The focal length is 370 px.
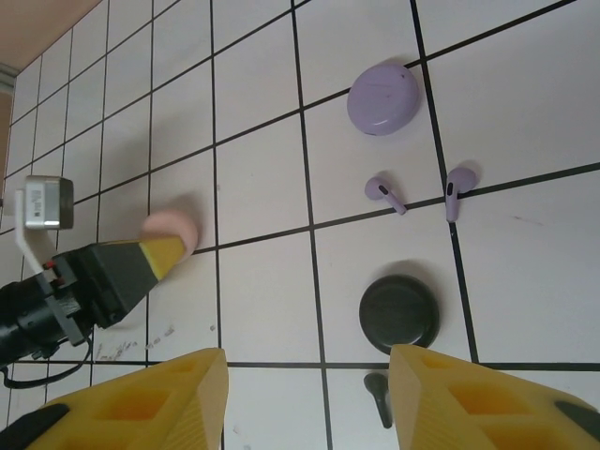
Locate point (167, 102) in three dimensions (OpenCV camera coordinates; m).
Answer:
(-0.147, -0.140, 0.409)

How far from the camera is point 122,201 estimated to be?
1.404 ft

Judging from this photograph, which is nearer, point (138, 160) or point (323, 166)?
point (323, 166)

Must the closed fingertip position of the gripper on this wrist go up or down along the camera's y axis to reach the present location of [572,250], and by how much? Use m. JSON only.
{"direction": "up", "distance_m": 0.023}

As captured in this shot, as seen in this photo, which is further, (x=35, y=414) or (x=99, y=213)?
(x=99, y=213)

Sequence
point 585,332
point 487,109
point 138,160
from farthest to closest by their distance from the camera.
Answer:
point 138,160 > point 487,109 > point 585,332

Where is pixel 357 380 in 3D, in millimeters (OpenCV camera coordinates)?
(39, 101, 246)

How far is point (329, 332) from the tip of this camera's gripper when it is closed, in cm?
17.4

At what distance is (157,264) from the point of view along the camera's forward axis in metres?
0.30

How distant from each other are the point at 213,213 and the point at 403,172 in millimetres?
178

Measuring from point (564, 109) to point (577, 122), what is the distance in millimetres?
10

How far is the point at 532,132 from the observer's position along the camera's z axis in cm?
21.1

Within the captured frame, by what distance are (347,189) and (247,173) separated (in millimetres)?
100

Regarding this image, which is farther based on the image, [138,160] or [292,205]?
[138,160]

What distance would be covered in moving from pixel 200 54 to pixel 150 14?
0.13 metres

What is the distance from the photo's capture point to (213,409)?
8.1cm

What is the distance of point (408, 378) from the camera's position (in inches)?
3.07

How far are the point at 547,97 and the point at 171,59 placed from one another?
1.225ft

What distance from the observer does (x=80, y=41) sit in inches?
21.86

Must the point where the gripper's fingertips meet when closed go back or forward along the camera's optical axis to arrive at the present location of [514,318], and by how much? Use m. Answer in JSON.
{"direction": "forward", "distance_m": 0.110}

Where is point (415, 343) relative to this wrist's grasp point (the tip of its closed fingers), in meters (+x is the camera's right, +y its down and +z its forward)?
(0.065, 0.032, 0.121)

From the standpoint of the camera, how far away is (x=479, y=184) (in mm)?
222

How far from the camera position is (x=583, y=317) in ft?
0.61

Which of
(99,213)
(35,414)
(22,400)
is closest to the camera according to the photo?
(35,414)

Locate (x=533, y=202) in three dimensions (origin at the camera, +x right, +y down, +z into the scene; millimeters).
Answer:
(131, -15, 206)

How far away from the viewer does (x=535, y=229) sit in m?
0.20

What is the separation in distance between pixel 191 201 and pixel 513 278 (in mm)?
279
